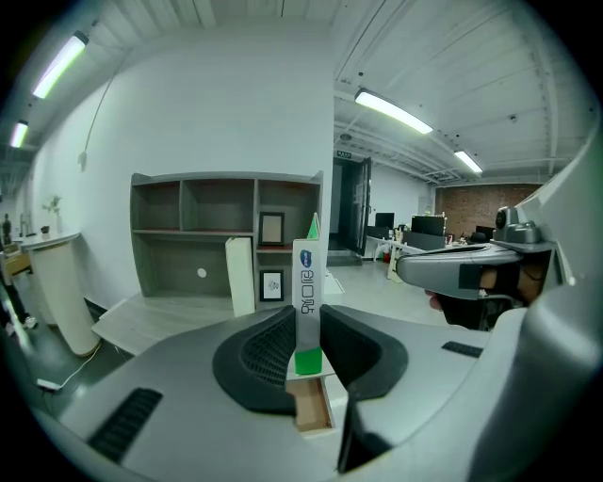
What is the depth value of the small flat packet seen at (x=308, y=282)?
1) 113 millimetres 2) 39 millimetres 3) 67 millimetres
1
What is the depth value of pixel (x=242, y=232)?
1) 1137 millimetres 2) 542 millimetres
2
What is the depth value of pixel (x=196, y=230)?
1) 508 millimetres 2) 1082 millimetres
1
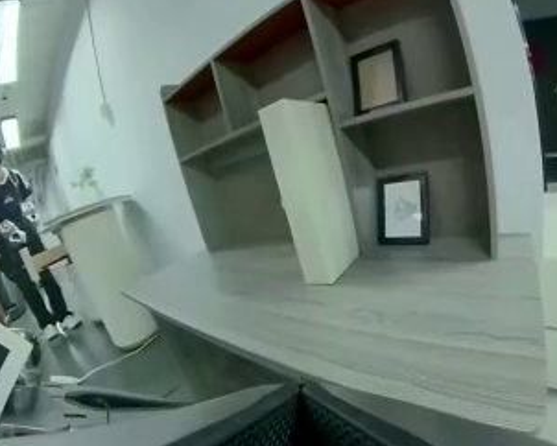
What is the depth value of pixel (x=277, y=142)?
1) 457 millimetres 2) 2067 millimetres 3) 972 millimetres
1
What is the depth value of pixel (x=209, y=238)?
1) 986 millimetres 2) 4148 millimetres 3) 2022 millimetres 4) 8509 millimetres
1
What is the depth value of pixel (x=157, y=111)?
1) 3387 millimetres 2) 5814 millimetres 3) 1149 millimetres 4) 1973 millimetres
3
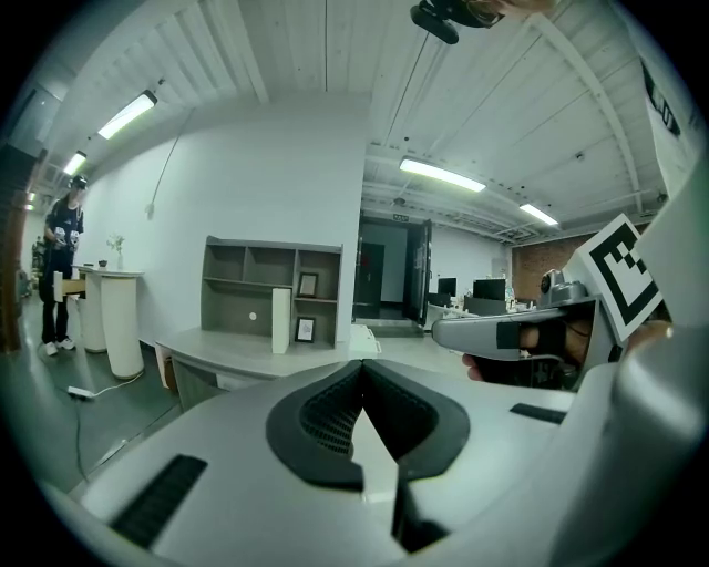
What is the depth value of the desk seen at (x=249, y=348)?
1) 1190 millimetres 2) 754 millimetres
2
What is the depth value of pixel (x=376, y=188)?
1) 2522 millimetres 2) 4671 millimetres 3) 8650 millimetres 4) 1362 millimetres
1
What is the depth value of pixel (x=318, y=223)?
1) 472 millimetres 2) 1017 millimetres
2
